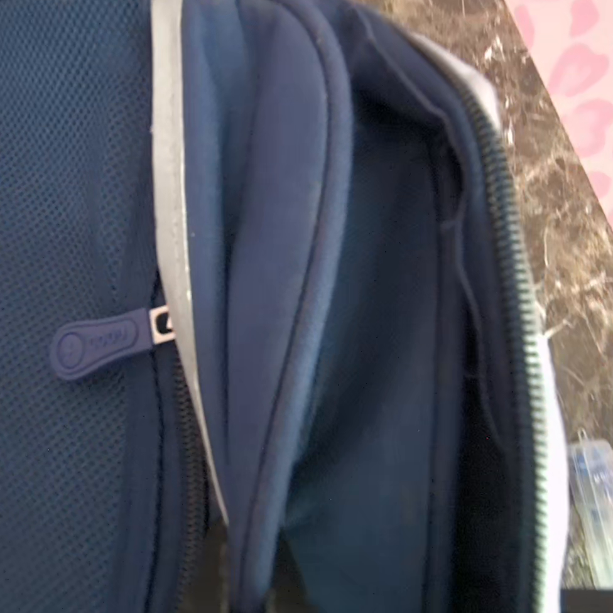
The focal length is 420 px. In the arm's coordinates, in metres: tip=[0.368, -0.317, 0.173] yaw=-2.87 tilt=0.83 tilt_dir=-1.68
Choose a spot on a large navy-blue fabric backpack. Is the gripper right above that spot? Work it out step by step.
Large navy-blue fabric backpack: pixel (164, 473)
Spot straight below the gripper: (136, 472)
Error right in the image: about -0.014 m, ignoring height (the point only appears right of the landing spot because of the viewpoint)
Error up in the image: about 0.011 m
Image right, in the arm's axes = (cos(yaw), sin(yaw)) = (cos(-2.87), sin(-2.87)) = (-0.963, -0.268)
Image up, in the arm's axes = (-sin(yaw), cos(yaw)) = (0.268, -0.963)
Move = error right * image right + error up * image up = -0.014 * (-0.963, -0.268) + 0.011 * (0.268, -0.963) = (0.016, -0.007) m
New position = tip + move = (0.368, -0.317) + (0.016, -0.007) = (0.384, -0.324) m
Length of the move = sqrt(0.016^2 + (-0.007)^2) = 0.017 m
Lined up (within 0.02 m)? 0.017 < 0.02, so yes
